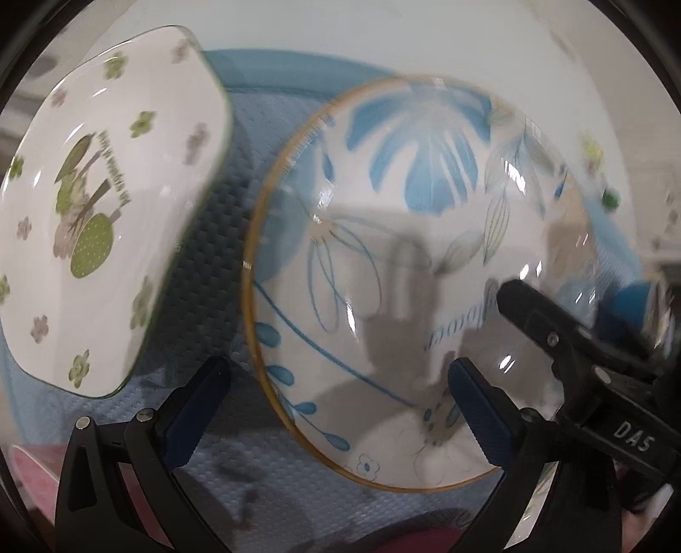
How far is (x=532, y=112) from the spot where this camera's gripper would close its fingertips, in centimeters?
23.8

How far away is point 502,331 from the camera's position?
0.370ft

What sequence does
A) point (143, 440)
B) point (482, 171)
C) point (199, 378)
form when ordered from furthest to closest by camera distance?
1. point (482, 171)
2. point (199, 378)
3. point (143, 440)

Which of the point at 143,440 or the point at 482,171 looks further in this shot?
the point at 482,171

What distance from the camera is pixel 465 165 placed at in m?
0.10

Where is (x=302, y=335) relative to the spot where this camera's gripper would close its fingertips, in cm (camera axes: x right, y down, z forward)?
(-1.3, -1.6, -3.6)

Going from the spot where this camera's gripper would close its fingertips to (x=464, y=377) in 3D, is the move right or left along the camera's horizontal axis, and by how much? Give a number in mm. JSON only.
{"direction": "right", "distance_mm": 51}

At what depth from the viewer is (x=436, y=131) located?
10.0 cm

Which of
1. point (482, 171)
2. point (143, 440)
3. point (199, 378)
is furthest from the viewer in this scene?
point (482, 171)

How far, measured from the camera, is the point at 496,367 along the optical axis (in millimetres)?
113

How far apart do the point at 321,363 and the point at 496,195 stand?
11.4 cm

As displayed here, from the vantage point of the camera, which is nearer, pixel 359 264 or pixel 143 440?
pixel 143 440

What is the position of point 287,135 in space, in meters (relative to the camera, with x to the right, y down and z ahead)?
(-0.021, -0.061, 0.094)

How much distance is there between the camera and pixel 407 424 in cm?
10.6

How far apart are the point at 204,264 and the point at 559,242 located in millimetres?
181

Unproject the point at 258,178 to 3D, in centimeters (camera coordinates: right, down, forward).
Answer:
(-3.1, -4.1, 9.4)

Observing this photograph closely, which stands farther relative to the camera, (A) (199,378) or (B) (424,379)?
(B) (424,379)

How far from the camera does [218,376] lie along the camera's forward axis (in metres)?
0.09

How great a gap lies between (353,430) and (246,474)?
0.06 meters

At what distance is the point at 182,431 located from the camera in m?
0.06

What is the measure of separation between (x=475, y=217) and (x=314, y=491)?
0.512ft

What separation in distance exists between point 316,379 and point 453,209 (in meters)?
0.09

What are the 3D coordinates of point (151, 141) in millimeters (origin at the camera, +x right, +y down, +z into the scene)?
(-83, -64, 81)

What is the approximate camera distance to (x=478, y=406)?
0.08m

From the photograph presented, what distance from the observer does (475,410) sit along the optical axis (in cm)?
8.1

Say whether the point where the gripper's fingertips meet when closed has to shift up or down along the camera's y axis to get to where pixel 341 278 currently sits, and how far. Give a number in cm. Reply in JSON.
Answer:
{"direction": "up", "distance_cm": 3.7}
